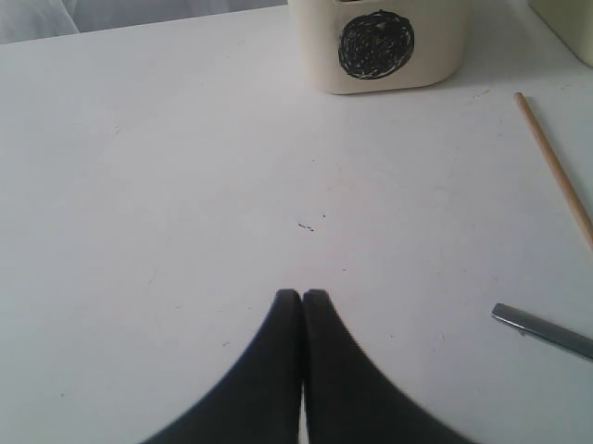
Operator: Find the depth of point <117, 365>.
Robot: 0.239 metres.
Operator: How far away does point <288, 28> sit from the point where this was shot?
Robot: 0.589 metres.
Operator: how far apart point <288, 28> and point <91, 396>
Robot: 0.491 metres.
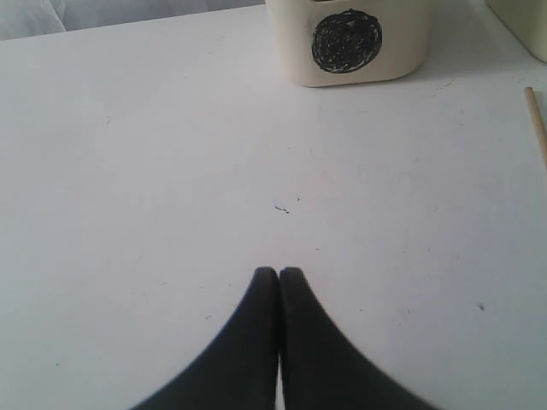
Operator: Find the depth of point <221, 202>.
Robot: 0.339 metres.
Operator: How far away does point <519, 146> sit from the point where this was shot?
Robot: 0.335 metres.
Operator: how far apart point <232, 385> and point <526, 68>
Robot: 0.454 metres.
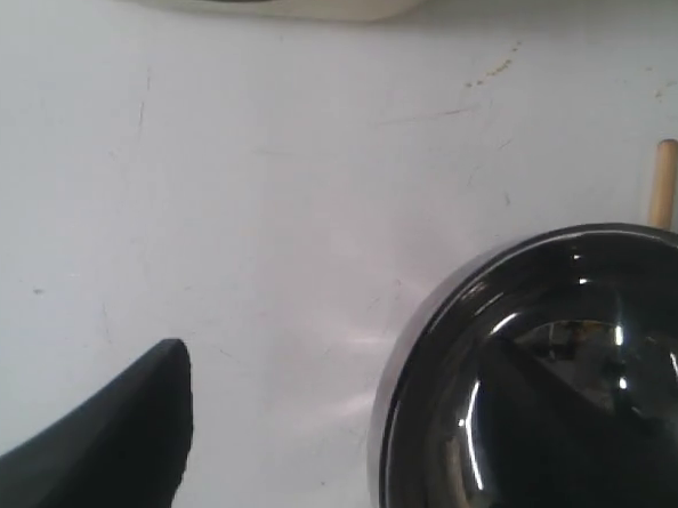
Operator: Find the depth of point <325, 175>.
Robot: 0.203 metres.
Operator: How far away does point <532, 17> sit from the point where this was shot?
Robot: 0.220 metres.
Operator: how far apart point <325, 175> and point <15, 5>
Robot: 0.123 metres.
